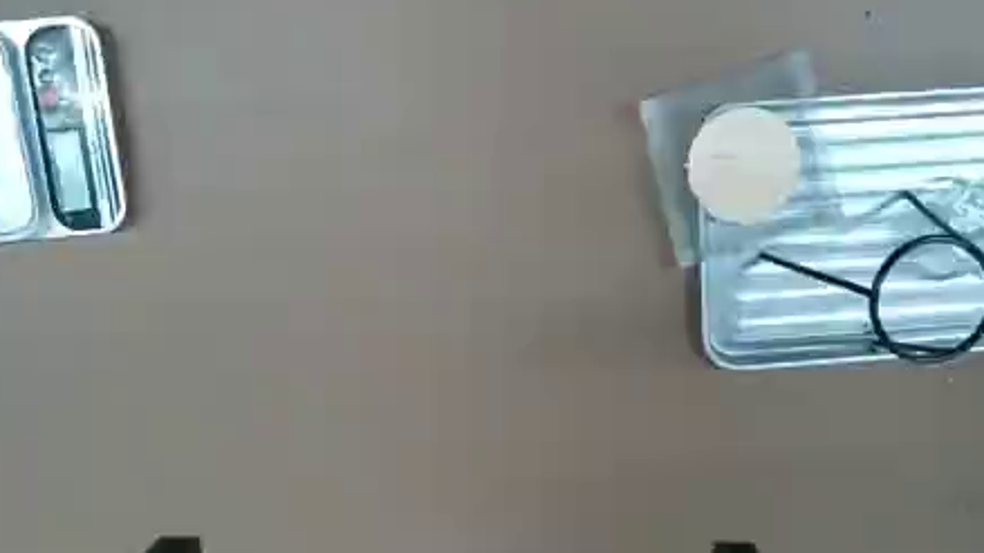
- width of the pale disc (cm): 9
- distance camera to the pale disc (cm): 62
